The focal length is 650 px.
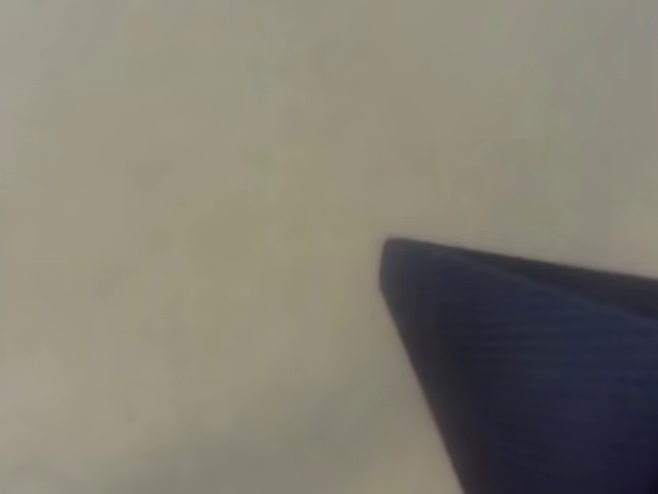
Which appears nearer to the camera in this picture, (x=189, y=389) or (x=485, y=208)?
(x=189, y=389)

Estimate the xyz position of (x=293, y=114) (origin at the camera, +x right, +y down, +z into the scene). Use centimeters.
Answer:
(-1.6, -6.0, 28.7)

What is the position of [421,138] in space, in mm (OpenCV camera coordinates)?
(46, -51, 312)

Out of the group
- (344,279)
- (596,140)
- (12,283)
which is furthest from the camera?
(596,140)

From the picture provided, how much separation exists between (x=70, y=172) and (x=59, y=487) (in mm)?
145

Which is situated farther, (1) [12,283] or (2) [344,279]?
(2) [344,279]

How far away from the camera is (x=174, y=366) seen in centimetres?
27.7

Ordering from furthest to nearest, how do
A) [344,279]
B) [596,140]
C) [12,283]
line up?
[596,140], [344,279], [12,283]

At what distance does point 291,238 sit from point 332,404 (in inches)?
3.29

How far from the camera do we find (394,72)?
0.305 meters

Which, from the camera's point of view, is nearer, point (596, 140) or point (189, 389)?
point (189, 389)

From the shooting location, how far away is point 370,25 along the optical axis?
298 mm

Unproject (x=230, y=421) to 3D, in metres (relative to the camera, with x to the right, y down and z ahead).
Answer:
(-0.041, 0.081, 0.289)

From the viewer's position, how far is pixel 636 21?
368 mm

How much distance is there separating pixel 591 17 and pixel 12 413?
0.372m

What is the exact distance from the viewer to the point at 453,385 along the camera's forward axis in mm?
98

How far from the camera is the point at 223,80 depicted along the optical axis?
275 millimetres

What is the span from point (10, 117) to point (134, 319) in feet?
0.333

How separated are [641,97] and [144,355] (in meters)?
0.324

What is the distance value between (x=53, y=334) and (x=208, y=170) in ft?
0.321

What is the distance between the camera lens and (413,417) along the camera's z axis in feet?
1.060

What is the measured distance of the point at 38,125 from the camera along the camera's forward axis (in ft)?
0.812

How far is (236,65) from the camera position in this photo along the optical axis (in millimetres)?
276
